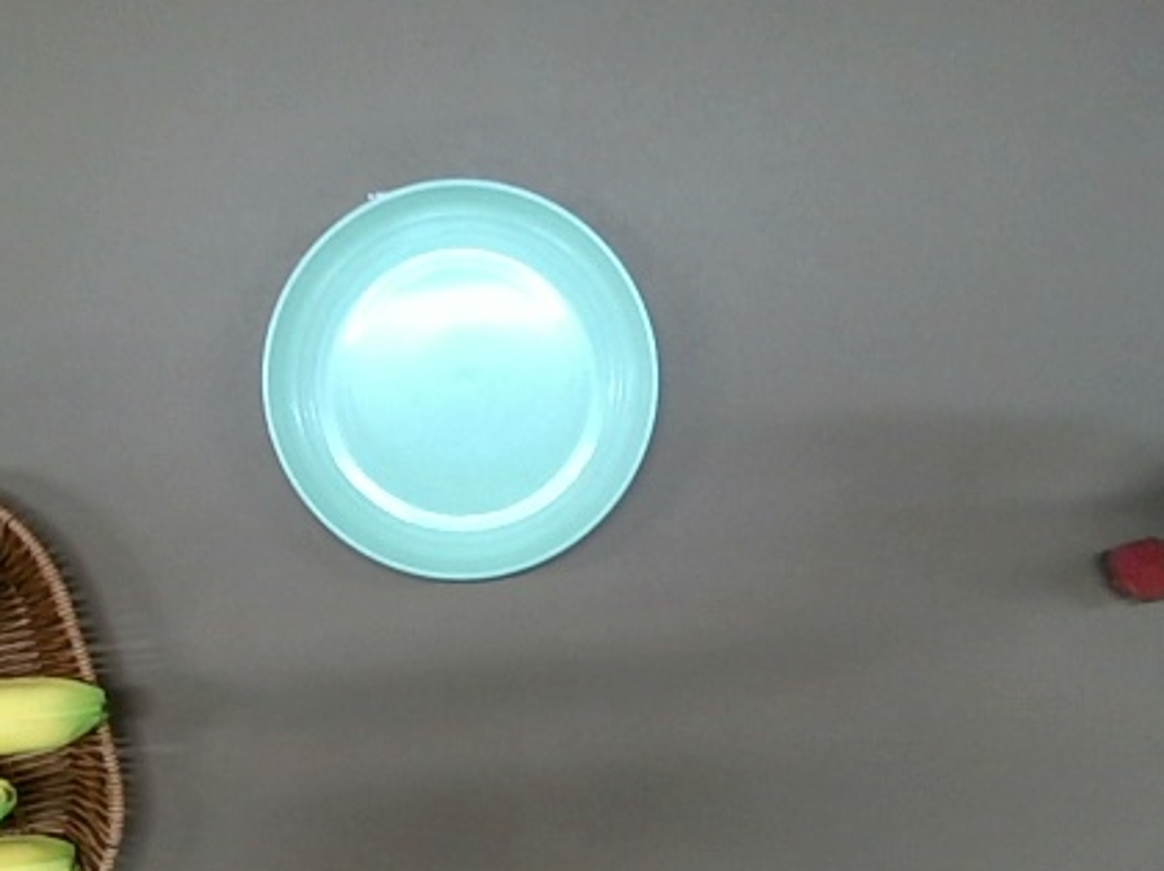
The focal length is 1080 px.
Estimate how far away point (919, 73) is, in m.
0.52
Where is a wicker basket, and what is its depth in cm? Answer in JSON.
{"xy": [48, 587], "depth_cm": 55.5}
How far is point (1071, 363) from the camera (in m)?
0.54
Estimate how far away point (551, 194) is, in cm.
54.2
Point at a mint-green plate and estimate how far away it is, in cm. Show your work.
Pixel: (463, 380)
Endpoints: (460, 181), (460, 579)
Span in the image = 579 − 181 = 398 px
True span ≈ 19.7 cm
Distance = focal length × true span / span in the image = 1080 × 19.7 / 398 = 53.5 cm
